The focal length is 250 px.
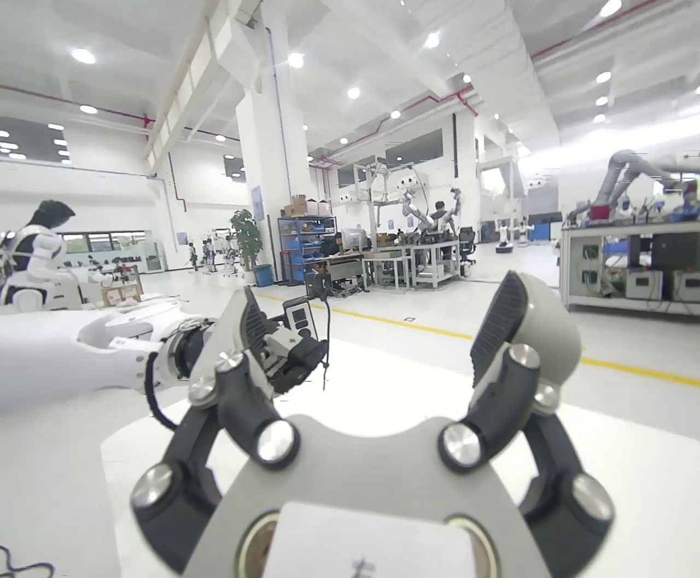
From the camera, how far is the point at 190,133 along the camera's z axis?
6.60m

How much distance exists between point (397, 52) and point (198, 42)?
13.279ft

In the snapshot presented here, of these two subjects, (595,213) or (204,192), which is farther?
(204,192)

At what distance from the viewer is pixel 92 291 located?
2.23 metres

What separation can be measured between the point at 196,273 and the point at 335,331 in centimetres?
576.7

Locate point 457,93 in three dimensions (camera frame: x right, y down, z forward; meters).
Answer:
(2.181, -4.455, 6.140)

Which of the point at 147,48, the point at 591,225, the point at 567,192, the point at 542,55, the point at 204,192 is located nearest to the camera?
the point at 591,225

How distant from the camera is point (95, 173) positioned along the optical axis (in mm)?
5706

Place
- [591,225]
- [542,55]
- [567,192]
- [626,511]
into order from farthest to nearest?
[567,192]
[542,55]
[591,225]
[626,511]

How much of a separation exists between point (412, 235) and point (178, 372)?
14.703ft

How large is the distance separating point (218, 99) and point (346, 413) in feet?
25.77

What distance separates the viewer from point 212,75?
517.1 cm

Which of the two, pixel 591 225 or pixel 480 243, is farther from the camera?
pixel 480 243

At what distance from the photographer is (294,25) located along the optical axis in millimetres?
5024

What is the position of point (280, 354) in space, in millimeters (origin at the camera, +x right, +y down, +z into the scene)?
(-80, 74, 213)

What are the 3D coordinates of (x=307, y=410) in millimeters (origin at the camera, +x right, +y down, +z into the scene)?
(-140, 306, 530)

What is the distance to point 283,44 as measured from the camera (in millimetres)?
5137

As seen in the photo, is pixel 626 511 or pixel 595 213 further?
pixel 595 213

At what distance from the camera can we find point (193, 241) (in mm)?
6794

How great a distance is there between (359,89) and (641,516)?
7.89 m

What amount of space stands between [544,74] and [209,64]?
7.29 meters

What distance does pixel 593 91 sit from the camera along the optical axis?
5.73m

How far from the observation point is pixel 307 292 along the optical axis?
176.13 inches
